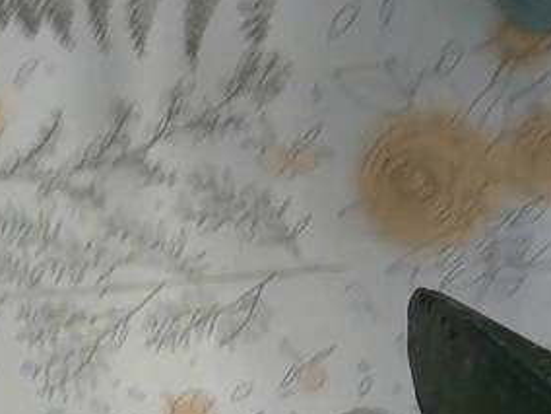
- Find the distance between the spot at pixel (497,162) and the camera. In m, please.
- 0.247 metres
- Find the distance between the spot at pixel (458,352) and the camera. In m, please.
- 0.125 metres
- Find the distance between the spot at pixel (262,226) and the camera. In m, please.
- 0.260 metres
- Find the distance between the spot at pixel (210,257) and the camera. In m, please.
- 0.265 metres
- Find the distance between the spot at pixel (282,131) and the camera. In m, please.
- 0.253 metres
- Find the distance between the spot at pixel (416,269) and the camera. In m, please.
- 0.256 metres
